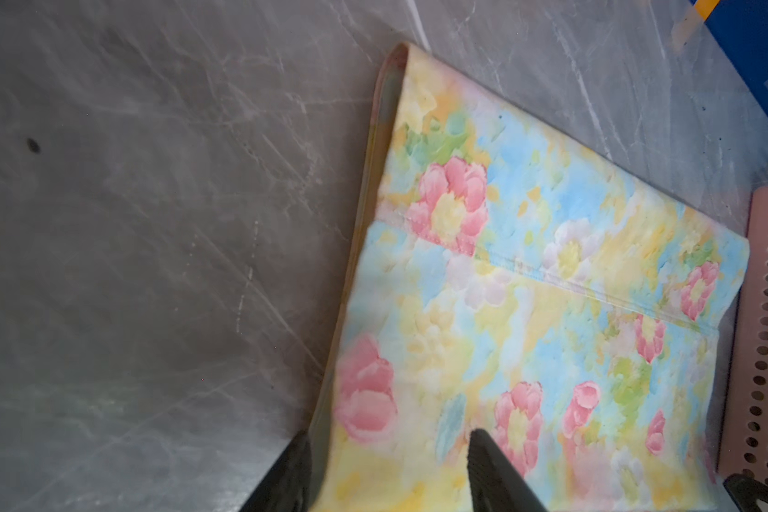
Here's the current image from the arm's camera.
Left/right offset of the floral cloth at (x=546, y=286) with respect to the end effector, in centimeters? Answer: right by 8.9 centimeters
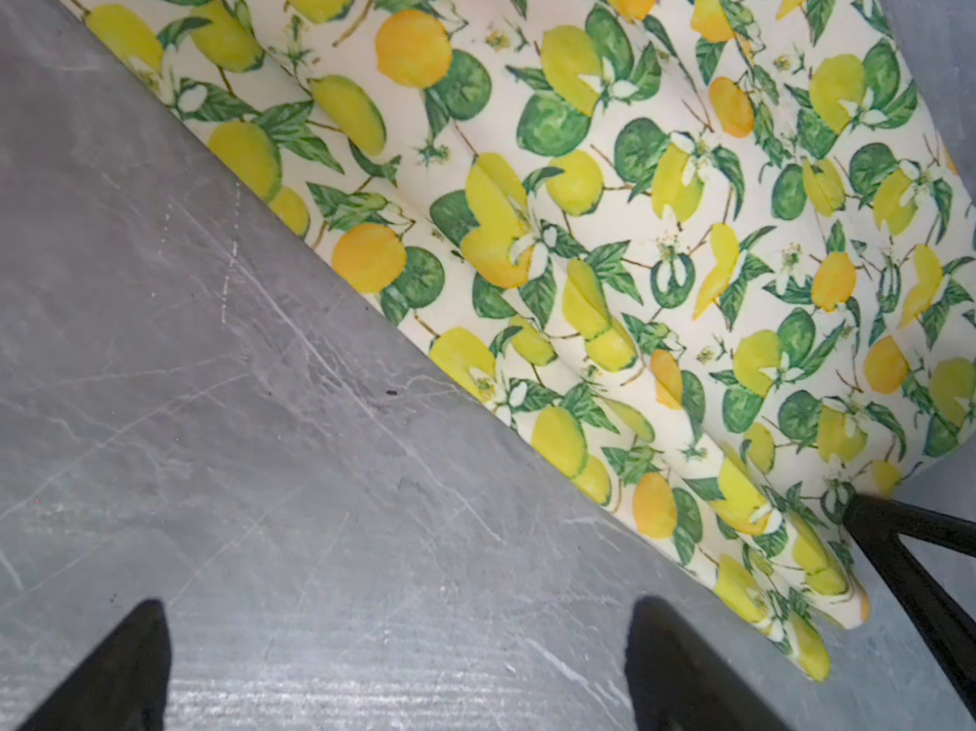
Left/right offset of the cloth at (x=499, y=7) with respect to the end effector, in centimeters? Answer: right by 3.3 centimeters
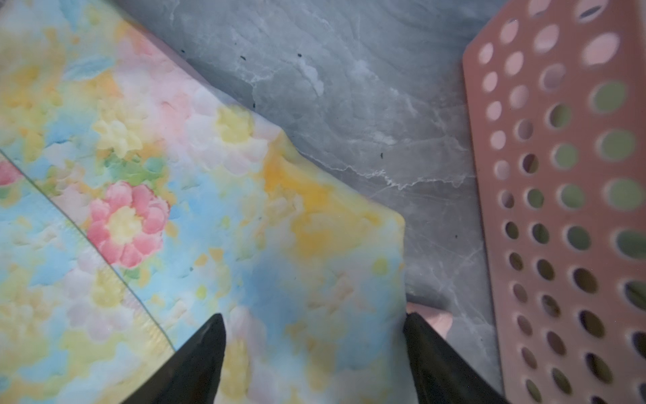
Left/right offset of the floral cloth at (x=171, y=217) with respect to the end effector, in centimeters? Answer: left by 7.8 centimeters
